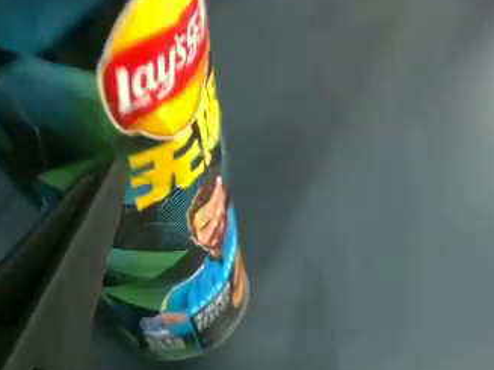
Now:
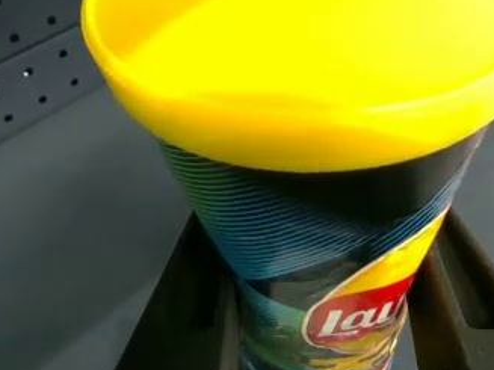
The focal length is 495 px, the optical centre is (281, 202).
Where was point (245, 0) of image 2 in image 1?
out of view
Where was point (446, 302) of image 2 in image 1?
on the gripper
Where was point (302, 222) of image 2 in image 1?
on the gripper
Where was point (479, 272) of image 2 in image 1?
on the gripper
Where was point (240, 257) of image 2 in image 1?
on the gripper
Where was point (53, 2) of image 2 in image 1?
out of view
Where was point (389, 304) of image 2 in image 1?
on the gripper
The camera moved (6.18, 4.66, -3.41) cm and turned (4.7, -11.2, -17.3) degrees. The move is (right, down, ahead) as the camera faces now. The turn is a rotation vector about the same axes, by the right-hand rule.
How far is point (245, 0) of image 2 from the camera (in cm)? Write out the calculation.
Same point in image 1: out of view, so can't triangulate
Estimated depth ≈ 6.0 cm
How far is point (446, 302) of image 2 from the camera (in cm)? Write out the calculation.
Same point in image 1: it moves with the camera, so can't triangulate
Estimated depth ≈ 8.3 cm
